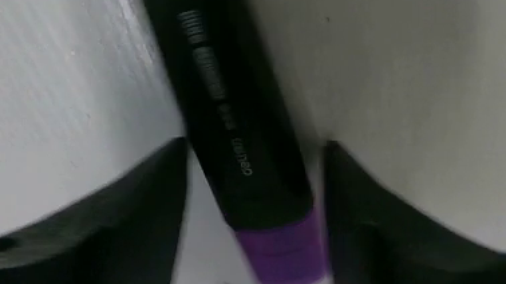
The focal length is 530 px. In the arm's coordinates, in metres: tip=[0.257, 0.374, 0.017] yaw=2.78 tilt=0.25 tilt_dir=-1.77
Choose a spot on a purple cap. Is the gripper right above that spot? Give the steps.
Purple cap: at (284, 255)
Spot straight below the gripper: (253, 150)
Gap right in the picture: about 0.009 m
Gap up in the picture: about -0.027 m
Picture right, in the arm's axes = (cos(yaw), sin(yaw)) = (cos(2.78), sin(2.78)) = (-0.935, 0.354)
Picture up, in the arm's axes = (-sin(yaw), cos(yaw)) = (-0.354, -0.935)
Move = gap right * picture right + gap up * picture up = 0.009 * (-0.935, 0.354) + (-0.027) * (-0.354, -0.935) = (0.001, 0.028) m
Target = tip + move = (0.257, 0.374) + (0.001, 0.028) = (0.258, 0.402) m
Length of the move = sqrt(0.001^2 + 0.028^2) = 0.028 m
Lined up (within 0.02 m)? 0.028 >= 0.02, so no
